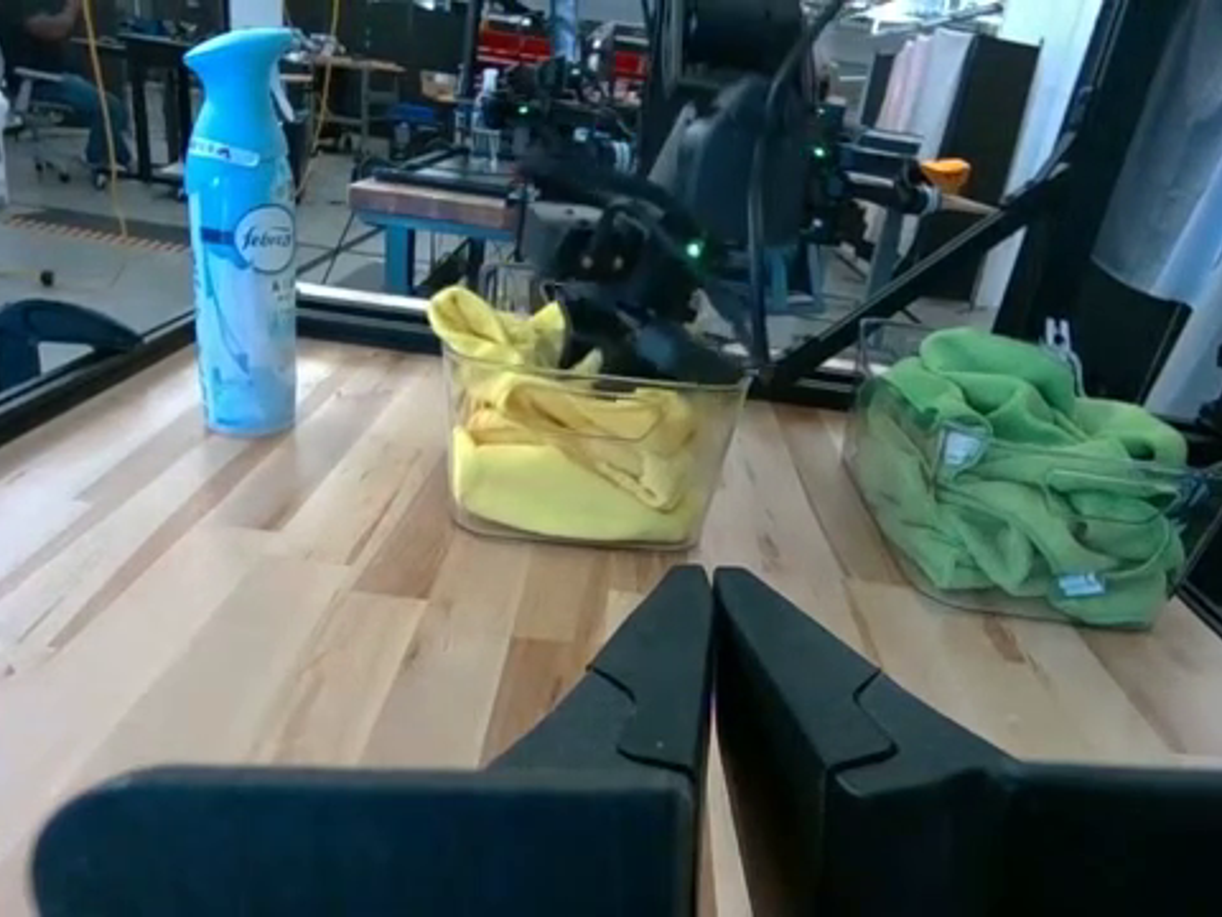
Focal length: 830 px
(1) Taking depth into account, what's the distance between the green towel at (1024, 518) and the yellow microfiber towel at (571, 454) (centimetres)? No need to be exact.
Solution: About 26 centimetres
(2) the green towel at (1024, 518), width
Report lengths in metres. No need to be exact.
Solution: About 0.19 metres
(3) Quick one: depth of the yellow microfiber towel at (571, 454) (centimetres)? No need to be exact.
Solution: About 44 centimetres
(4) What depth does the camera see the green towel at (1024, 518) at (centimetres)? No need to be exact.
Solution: About 47 centimetres
